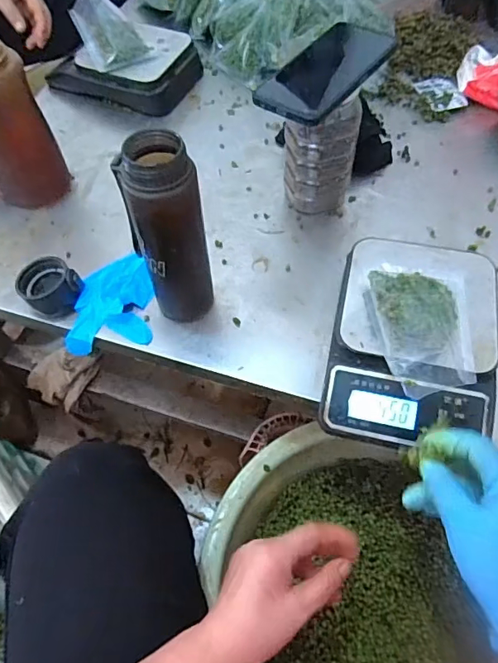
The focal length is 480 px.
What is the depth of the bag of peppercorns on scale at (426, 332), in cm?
43.6
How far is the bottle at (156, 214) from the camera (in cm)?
45.7
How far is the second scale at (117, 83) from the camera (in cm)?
76.7
